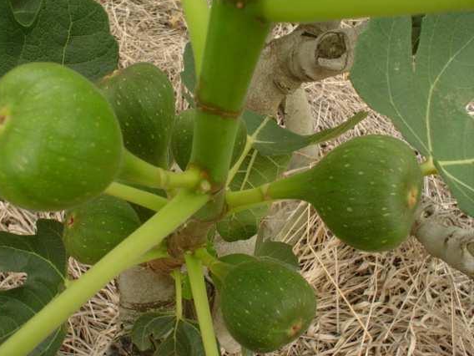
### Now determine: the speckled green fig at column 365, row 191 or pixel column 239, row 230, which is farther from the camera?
pixel column 239, row 230

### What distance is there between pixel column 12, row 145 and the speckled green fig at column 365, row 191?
13.1 centimeters

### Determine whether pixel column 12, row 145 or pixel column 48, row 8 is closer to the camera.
pixel column 12, row 145

